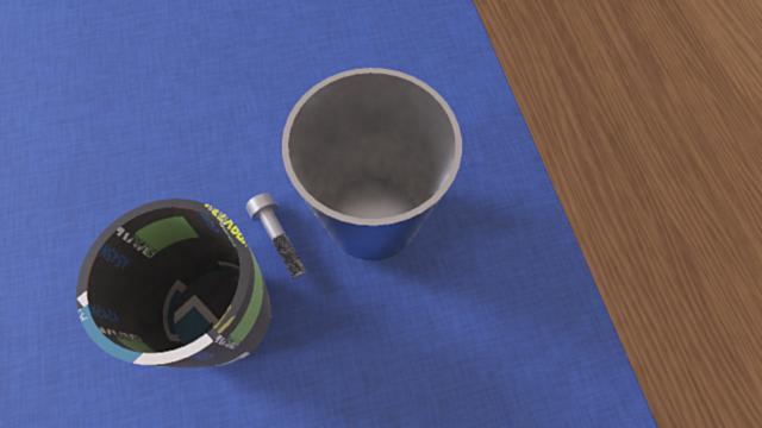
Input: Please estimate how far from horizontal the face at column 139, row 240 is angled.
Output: 87 degrees
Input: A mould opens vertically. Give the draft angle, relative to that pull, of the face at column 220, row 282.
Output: 90 degrees
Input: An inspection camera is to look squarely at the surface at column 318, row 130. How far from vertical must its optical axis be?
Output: 82 degrees
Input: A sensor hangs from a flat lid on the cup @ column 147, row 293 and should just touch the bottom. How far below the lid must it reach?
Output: 8.6 cm
